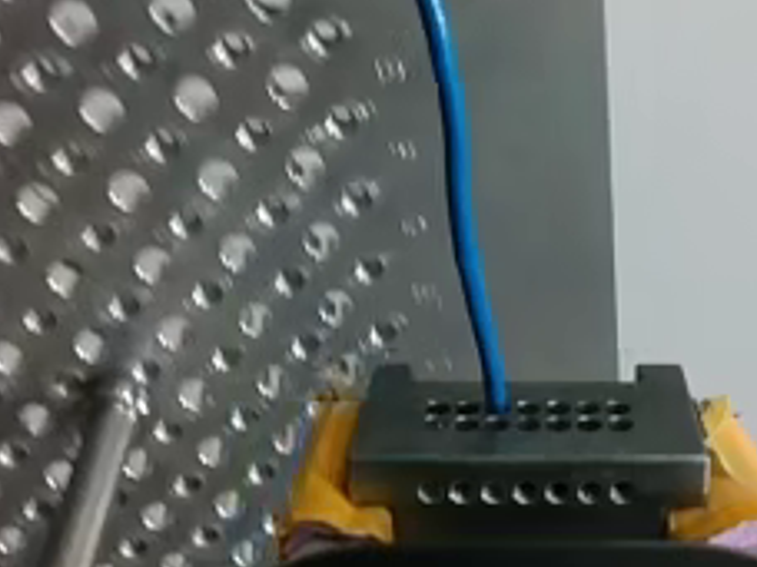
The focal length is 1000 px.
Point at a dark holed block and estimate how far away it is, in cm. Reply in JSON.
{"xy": [569, 469], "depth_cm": 11.2}
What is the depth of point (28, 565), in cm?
28.4
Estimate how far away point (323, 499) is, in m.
0.113
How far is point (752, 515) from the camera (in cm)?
11.1
